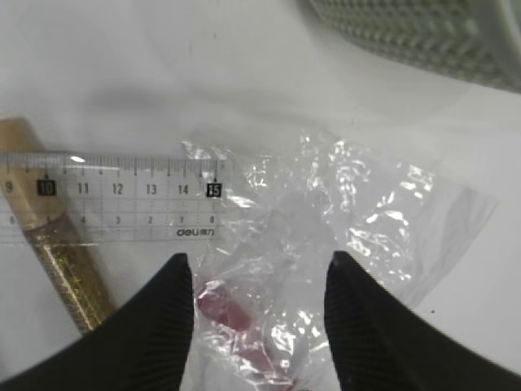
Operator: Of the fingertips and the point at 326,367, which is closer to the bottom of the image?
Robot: The point at 326,367.
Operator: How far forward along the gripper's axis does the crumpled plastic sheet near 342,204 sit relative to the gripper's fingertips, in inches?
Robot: 2 in.
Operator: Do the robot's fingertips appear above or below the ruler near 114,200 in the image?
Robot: Below.
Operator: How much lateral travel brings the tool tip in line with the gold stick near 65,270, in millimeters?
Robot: 63 mm left.
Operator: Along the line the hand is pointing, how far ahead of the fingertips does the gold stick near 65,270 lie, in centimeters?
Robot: 1 cm.
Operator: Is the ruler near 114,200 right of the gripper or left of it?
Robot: Left.
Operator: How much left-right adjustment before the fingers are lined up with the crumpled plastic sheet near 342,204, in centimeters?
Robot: 4 cm right.
